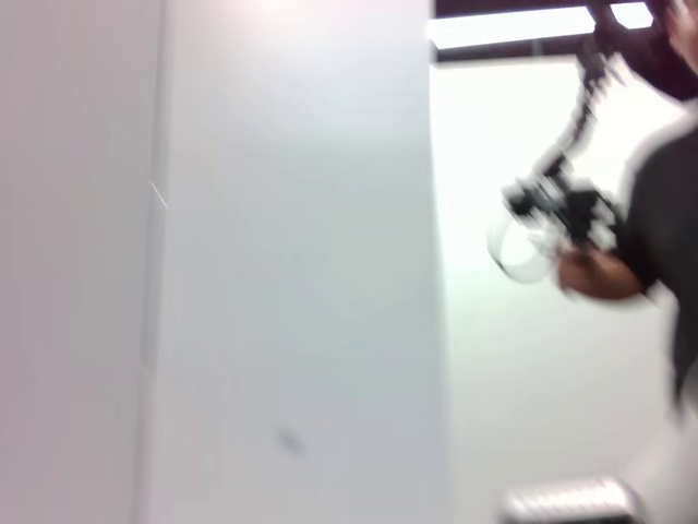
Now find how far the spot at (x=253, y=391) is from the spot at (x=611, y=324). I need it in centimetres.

107.5

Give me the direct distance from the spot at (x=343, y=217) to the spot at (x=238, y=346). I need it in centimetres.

22.5

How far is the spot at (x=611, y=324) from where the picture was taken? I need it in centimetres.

162.8

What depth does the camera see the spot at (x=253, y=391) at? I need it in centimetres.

88.0

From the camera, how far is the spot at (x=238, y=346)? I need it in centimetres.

89.7

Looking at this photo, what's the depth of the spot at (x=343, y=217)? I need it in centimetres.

90.2

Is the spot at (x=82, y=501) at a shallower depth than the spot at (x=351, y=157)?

yes

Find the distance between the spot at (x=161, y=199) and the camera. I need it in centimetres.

95.8

